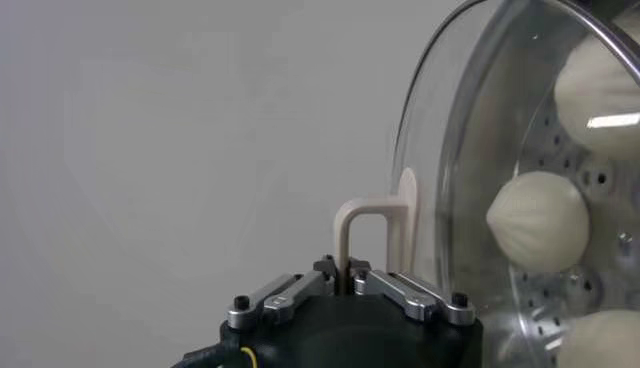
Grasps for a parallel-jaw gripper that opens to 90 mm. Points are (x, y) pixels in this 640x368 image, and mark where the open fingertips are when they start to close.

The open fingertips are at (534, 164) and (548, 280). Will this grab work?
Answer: Yes

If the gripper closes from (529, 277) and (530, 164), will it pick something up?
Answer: Yes

